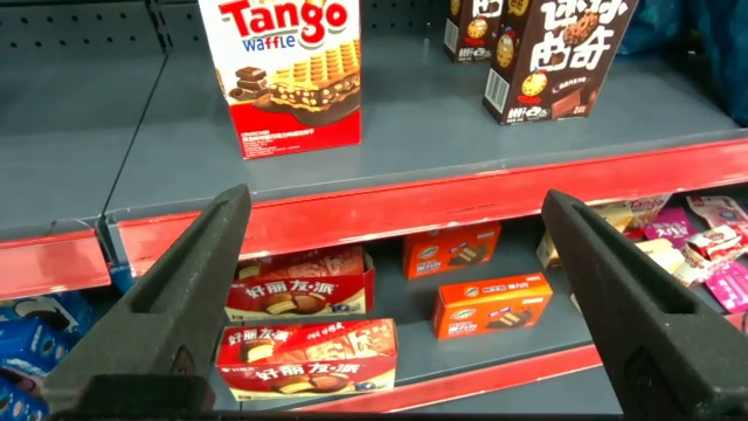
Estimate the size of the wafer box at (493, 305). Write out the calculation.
True size ≈ 17.7 cm
Opposite edges: (433, 314), (549, 297)
Size in the image = √((549 - 433)² + (314 - 297)²) = 117 px
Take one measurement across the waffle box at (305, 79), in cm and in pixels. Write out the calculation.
True size ≈ 10.5 cm
Opposite edges: (219, 79), (360, 79)
Size in the image = 360 - 219 = 141 px
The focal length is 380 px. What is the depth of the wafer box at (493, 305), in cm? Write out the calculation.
Depth = focal length × true size / size in the image = 380 × 17.7 / 117 = 57.5 cm
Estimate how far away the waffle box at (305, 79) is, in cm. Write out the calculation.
Depth = focal length × true size / size in the image = 380 × 10.5 / 141 = 28.3 cm
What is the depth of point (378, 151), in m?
0.311
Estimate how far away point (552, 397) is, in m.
0.572
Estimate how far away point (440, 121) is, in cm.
34.3
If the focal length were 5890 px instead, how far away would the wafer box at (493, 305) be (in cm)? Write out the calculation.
Depth = focal length × true size / size in the image = 5890 × 17.7 / 117 = 891.1 cm
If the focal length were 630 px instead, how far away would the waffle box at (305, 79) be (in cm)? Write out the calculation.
Depth = focal length × true size / size in the image = 630 × 10.5 / 141 = 46.9 cm
